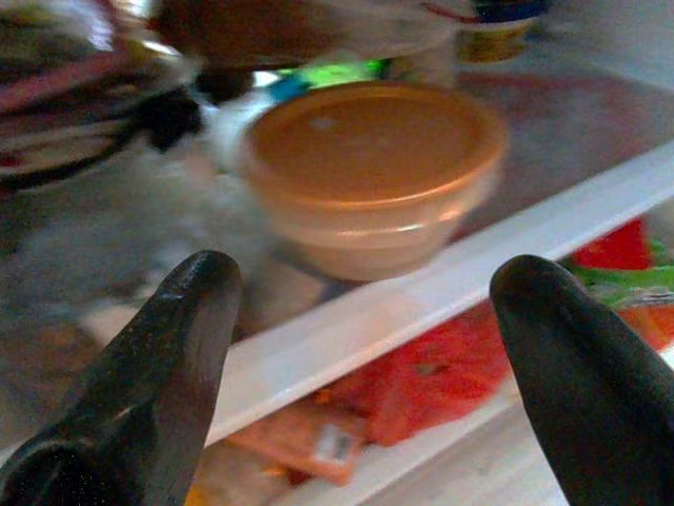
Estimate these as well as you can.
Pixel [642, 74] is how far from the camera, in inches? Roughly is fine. Roughly 16 in from the viewpoint.
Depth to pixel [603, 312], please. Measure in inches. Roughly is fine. I'd estimate 3 in.
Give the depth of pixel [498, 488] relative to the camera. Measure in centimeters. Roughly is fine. About 62 cm.
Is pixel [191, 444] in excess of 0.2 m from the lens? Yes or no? no
